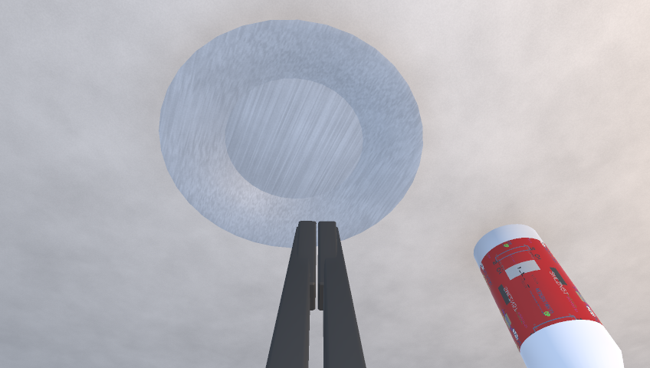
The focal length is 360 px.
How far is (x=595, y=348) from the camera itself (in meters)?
0.199

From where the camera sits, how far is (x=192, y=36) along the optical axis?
0.623 feet

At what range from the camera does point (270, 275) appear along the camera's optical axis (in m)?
0.307

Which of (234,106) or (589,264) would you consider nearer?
(234,106)

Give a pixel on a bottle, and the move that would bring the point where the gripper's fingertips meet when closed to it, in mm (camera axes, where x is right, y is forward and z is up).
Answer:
[542, 303], offset (140, 100, -58)

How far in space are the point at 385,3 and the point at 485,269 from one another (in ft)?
0.672

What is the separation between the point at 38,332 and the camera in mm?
348

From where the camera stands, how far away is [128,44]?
19.2cm

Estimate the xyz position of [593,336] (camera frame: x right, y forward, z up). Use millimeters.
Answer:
(153, 203, -87)

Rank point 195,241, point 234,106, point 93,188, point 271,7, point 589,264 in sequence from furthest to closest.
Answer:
point 589,264
point 195,241
point 93,188
point 234,106
point 271,7

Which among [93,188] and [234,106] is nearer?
[234,106]

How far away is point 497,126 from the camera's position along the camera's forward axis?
0.227 meters

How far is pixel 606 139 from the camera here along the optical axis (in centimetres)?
23.5

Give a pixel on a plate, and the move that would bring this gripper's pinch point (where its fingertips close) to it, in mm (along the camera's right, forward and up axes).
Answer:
(290, 131), offset (-19, 95, 50)

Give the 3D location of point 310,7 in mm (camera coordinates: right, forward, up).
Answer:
(-8, 183, 91)

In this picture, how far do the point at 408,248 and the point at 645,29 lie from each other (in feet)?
0.651

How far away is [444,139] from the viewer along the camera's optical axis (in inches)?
9.13

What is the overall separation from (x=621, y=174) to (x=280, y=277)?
26.9 centimetres

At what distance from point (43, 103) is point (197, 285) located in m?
0.179
